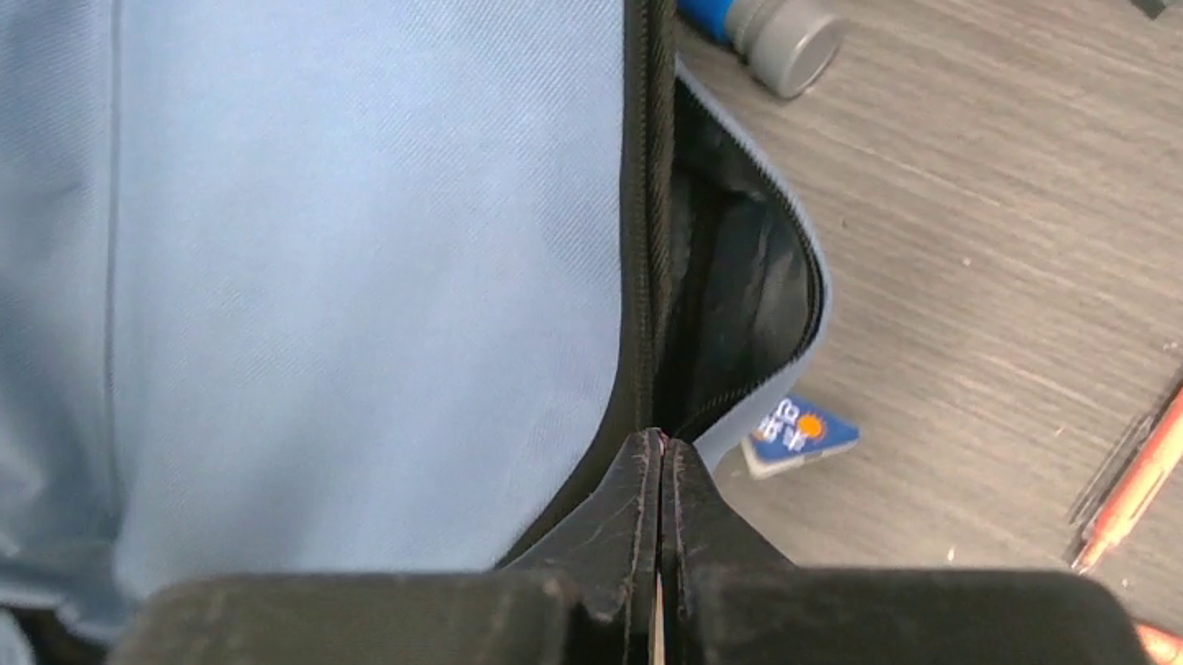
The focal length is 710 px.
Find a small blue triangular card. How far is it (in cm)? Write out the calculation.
Position in the image: (803, 433)
Opposite edges: (743, 448), (836, 416)
Span in pixels = √((836 − 743)² + (448 − 416)²) = 98 px
True span ≈ 3.5 cm
Depth = focal length × true span / span in pixels = 710 × 3.5 / 98 = 25.4 cm
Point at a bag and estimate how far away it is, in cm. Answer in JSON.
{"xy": [374, 267], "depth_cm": 17.8}
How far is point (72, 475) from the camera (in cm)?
20.6
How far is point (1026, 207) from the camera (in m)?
0.25
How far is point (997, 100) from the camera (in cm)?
25.6
